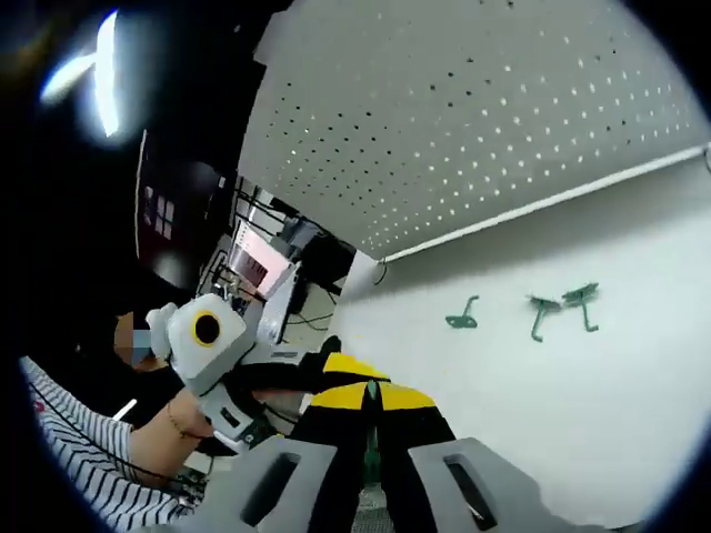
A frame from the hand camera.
Which is further off, point (570, 307) or point (192, 271)? Answer in JSON.
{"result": "point (192, 271)"}
How far would I have to move to get from the pegboard seen at (489, 122) to point (546, 222) in a straight line? Report lengths in mm. Answer in JSON.
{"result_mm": 145}
Report the depth value at the pegboard seen at (489, 122). Report lengths in mm. Answer in JSON.
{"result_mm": 185}
Which is the closer of the two, point (428, 312) or point (233, 295)? Answer in JSON.
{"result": "point (428, 312)"}
Tell me the distance between the camera and point (546, 222). Report lengths in mm. Answer in JSON.
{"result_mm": 234}
how far between point (364, 380) and point (428, 312)
Report lengths in mm. Answer in JSON.
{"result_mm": 218}
